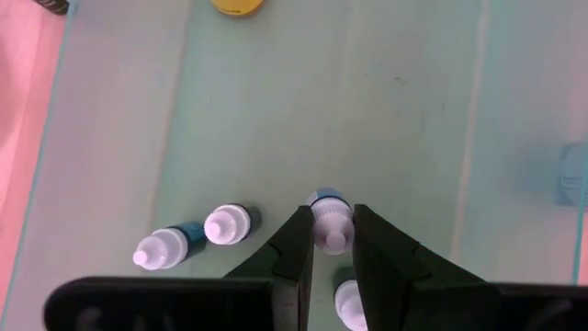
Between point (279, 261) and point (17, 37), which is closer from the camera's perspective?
point (279, 261)

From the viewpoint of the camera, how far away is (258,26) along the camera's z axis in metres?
0.17

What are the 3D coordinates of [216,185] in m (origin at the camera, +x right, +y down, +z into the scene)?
(-0.046, 0.009, 0.169)

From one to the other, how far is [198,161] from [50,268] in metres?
0.11

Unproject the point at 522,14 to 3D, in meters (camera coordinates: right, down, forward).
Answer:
(0.127, -0.087, 0.166)

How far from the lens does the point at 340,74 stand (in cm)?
17.0

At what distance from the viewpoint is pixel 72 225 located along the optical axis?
0.562 feet

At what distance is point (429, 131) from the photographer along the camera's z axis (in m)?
0.17

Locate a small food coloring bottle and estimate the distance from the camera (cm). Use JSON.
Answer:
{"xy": [328, 228], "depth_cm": 9.7}

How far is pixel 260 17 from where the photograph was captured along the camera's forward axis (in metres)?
0.17

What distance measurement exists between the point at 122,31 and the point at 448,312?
0.21m

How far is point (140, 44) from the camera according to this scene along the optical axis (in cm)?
17.7

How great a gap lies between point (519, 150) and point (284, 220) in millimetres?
135

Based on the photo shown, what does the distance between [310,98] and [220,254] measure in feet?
0.33

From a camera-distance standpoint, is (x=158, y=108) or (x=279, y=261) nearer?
(x=279, y=261)

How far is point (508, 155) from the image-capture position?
16.1 centimetres

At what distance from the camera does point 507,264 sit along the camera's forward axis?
157 millimetres

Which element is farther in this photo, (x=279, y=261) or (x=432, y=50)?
(x=432, y=50)
